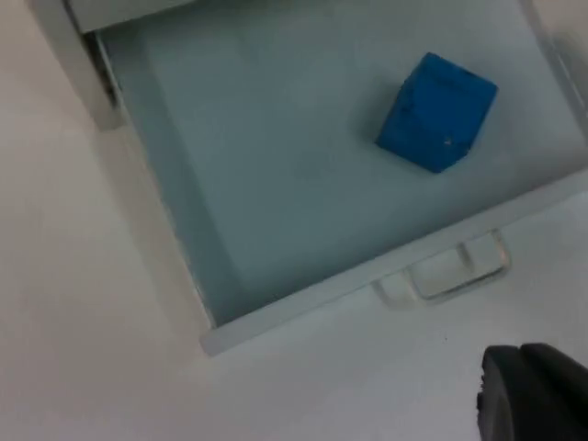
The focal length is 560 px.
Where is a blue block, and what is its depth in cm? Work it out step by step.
Position in the image: (435, 118)
Edge pixels: (414, 162), (460, 67)
Size in pixels = sqrt((460 - 414)^2 + (162 - 67)^2) = 106 px
Real size: about 6.9 cm
Distance from the camera = focal length * real size / size in pixels = 560 * 6.9 / 106 = 36.5 cm
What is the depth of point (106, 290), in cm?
37.0
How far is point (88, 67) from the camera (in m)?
0.337
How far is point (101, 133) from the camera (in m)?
0.403
